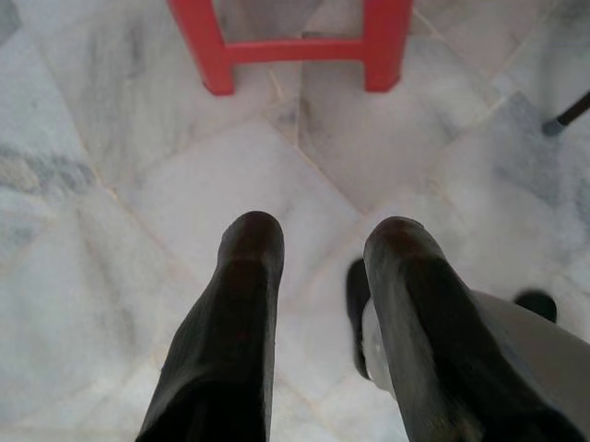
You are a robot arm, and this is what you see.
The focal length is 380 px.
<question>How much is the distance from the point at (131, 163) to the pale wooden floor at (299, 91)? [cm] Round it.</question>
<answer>I don't see the pale wooden floor anywhere in the frame.</answer>
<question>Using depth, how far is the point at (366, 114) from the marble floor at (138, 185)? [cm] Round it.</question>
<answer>42 cm.</answer>
